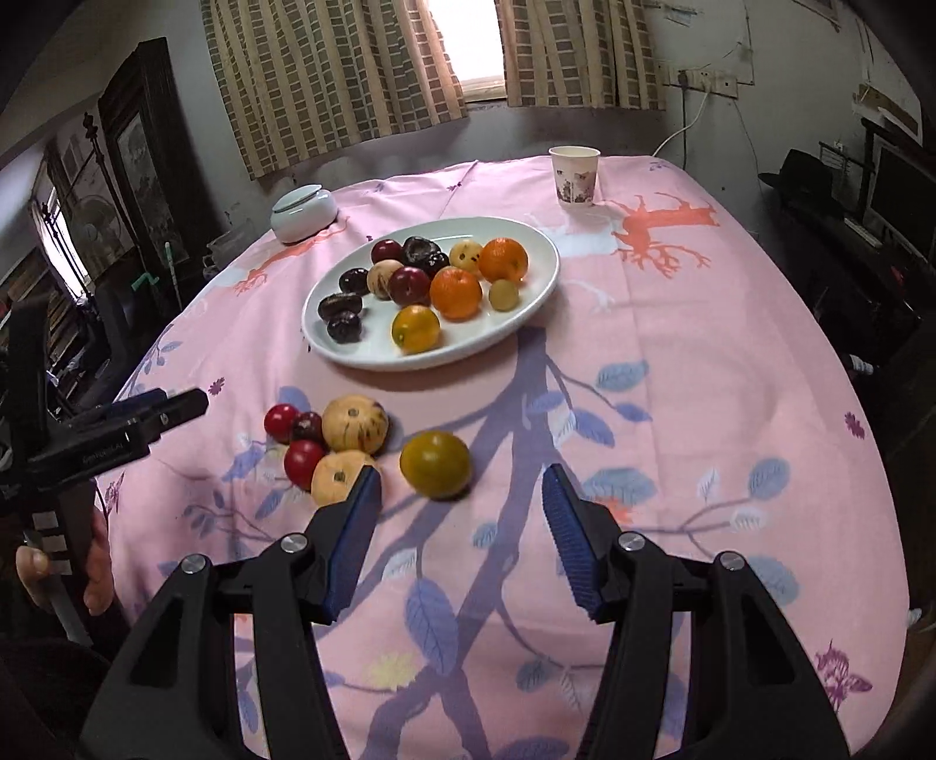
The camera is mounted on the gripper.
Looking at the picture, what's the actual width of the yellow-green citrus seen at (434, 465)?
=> Side to side, the width of the yellow-green citrus seen at (434, 465) is about 4.2 cm.
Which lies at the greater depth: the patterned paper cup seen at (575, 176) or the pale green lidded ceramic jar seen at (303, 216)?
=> Comparing the patterned paper cup seen at (575, 176) with the pale green lidded ceramic jar seen at (303, 216), the object at greater depth is the pale green lidded ceramic jar.
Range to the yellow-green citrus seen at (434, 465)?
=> In this image, the depth of the yellow-green citrus seen at (434, 465) is roughly 19.1 cm.
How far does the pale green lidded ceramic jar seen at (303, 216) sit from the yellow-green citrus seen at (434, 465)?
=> The Euclidean distance from the yellow-green citrus seen at (434, 465) to the pale green lidded ceramic jar seen at (303, 216) measures 59.2 cm.
